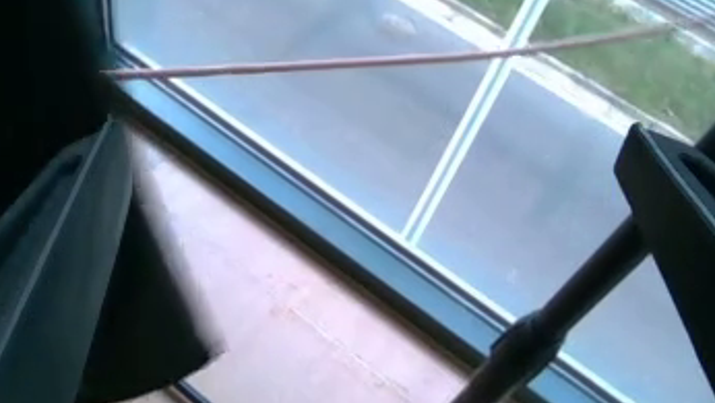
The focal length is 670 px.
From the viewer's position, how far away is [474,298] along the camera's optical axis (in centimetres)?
136.6

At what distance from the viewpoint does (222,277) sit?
4.123 feet

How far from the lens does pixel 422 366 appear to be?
1.269m

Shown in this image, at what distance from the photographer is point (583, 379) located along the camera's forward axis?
132.1 centimetres

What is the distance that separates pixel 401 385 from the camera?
48.78 inches

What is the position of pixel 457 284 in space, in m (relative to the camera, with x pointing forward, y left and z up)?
(1.377, -0.202, -0.166)

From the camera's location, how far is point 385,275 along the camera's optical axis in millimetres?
1335

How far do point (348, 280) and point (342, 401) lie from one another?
0.807 ft

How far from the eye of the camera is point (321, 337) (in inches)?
49.06

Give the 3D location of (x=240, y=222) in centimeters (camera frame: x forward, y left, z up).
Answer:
(134.4, 23.6, -4.1)

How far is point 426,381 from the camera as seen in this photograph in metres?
1.255

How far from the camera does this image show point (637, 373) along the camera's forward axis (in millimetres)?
1307

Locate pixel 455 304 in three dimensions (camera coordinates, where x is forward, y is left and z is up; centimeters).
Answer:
(135.0, -19.4, -20.4)
